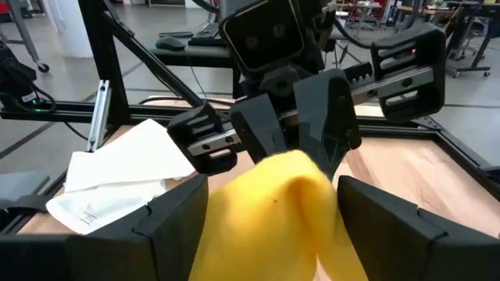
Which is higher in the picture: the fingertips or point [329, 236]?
The fingertips are higher in the picture.
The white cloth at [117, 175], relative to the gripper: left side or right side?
I'd say left.
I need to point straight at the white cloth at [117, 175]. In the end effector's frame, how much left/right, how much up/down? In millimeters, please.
You'd move 214 mm left and 129 mm down.
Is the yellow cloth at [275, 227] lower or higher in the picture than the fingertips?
In the picture, the yellow cloth at [275, 227] appears lower than the fingertips.
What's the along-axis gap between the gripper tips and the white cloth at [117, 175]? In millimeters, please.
Around 250 mm forward.
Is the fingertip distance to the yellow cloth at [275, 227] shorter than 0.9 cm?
No.
